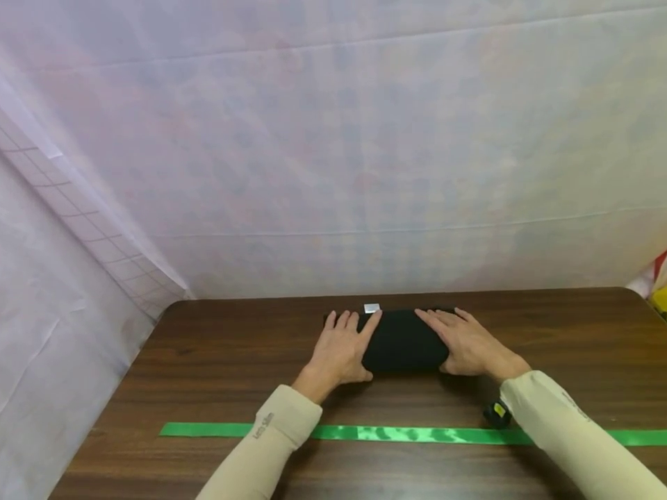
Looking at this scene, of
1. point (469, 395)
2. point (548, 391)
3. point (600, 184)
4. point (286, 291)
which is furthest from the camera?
point (286, 291)

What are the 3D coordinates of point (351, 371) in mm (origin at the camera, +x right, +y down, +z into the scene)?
(27, 201, 505)

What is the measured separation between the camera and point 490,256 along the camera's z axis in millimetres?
616

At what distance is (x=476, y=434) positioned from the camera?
486 mm

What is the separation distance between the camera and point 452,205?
515 millimetres

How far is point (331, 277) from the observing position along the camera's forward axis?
678 millimetres

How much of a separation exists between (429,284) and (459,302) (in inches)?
3.50

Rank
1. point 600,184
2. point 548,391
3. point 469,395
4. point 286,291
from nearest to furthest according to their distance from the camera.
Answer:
point 548,391 → point 600,184 → point 469,395 → point 286,291

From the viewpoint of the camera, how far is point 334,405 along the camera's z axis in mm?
541

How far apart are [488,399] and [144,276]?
645 millimetres

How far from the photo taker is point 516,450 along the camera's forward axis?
46.3 cm

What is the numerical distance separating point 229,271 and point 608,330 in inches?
28.64

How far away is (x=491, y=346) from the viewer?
48.1 cm

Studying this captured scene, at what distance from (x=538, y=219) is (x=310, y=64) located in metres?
0.43

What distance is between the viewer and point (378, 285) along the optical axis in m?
0.69

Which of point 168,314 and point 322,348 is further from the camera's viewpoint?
point 168,314

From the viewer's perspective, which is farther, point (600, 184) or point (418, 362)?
point (418, 362)

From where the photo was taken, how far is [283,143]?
0.46 m

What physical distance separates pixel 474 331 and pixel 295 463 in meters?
0.34

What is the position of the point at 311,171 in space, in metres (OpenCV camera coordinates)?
(-0.030, -0.124, 0.484)

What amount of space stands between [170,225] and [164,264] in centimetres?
13.8

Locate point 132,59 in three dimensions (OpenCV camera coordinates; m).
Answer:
(-0.224, -0.236, 0.390)

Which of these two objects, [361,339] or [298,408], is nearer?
[298,408]
